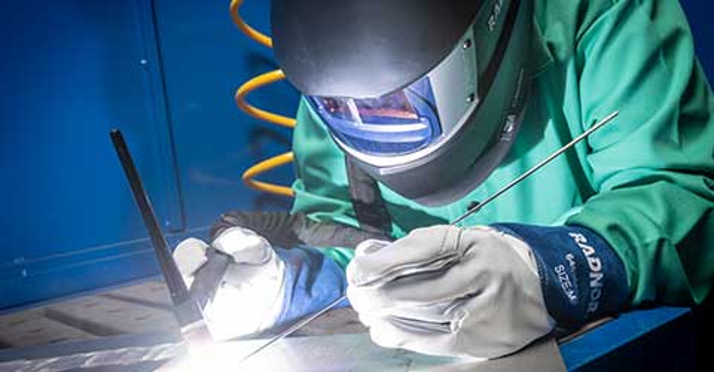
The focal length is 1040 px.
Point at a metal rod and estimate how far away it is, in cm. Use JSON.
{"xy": [455, 222], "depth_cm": 93.3}
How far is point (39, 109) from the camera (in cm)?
147.9
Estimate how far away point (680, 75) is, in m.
0.970
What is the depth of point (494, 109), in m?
1.013
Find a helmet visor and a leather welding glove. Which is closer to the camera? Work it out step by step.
Helmet visor: at (383, 119), depth ≈ 101.4 cm
Leather welding glove: at (466, 290), depth ≈ 82.2 cm
Depths: 82.2 < 101.4
Closer: leather welding glove
